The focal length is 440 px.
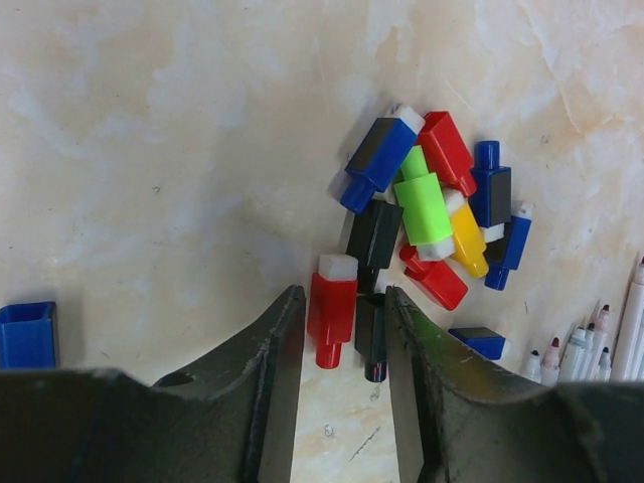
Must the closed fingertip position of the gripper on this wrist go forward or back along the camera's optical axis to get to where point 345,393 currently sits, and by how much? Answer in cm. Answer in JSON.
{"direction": "forward", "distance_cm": 2.6}

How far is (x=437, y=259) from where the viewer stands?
156 millimetres

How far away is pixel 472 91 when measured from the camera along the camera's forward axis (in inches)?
6.57

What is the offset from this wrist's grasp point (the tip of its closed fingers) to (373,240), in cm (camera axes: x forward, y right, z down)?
(0.1, 1.0, -2.0)

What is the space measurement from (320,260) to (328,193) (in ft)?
0.076

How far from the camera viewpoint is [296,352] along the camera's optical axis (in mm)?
120

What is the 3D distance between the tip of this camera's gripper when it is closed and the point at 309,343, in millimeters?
25

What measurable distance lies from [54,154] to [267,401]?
8.6cm

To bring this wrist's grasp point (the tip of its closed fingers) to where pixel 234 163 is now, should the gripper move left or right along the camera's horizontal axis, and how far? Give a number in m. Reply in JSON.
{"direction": "left", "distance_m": 0.034}

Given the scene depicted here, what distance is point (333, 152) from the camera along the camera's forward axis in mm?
148

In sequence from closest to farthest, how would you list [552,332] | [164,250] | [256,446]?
[256,446] → [164,250] → [552,332]

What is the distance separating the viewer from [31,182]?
0.113 metres

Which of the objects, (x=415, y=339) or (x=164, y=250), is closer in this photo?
(x=415, y=339)

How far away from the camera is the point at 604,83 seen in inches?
7.86

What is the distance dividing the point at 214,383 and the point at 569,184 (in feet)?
0.657

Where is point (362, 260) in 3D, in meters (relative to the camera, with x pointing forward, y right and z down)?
(0.152, 0.014, 0.007)

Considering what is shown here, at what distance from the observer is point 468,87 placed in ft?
0.543

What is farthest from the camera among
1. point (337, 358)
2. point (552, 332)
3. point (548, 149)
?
point (552, 332)

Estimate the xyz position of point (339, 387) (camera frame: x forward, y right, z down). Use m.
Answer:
(0.173, 0.007, 0.059)

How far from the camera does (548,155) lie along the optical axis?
195 millimetres

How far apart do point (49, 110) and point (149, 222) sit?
3.7 centimetres

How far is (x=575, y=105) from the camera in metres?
0.194

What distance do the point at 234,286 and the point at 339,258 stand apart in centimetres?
3.6

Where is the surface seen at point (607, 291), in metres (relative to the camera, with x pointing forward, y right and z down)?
(0.244, 0.167, 0.029)

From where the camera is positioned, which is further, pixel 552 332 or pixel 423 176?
pixel 552 332

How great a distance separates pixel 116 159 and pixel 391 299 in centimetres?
8.7

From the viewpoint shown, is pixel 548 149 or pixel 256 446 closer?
pixel 256 446
